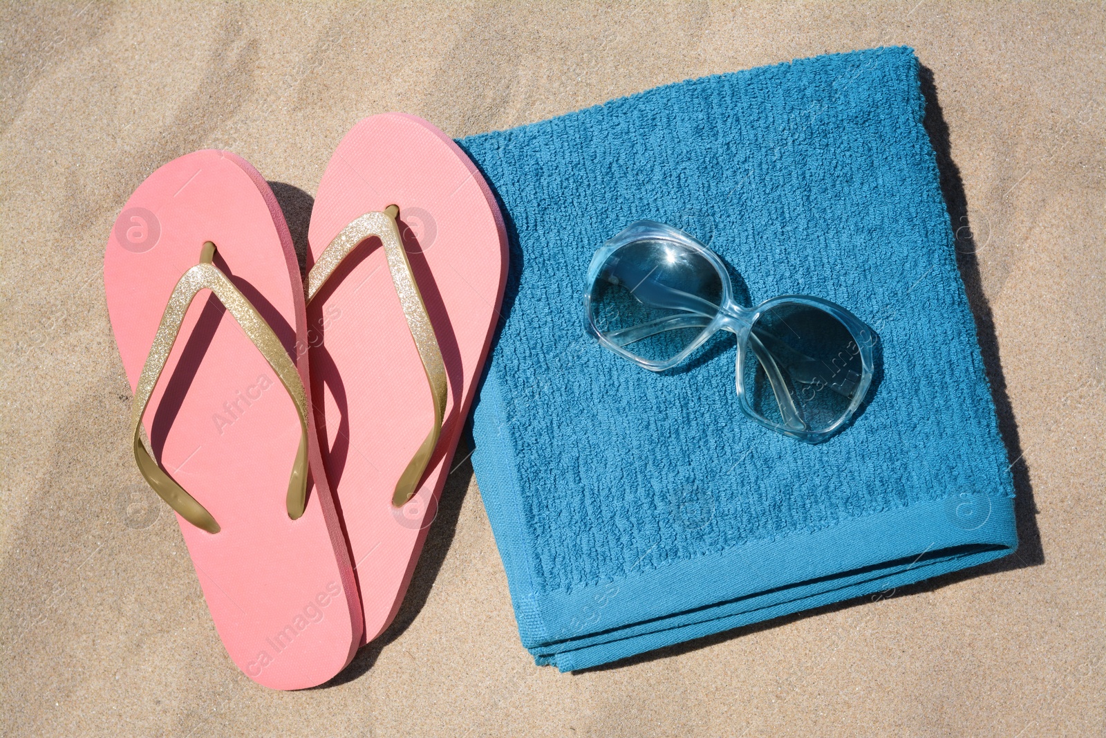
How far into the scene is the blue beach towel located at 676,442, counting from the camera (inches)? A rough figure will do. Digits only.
17
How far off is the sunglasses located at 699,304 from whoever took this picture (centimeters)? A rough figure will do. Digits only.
43
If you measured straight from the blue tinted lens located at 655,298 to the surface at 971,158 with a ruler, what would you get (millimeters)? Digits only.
196
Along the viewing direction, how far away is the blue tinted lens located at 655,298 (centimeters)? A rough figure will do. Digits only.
43
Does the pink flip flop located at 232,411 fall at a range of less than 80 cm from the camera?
yes
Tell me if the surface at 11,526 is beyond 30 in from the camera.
no
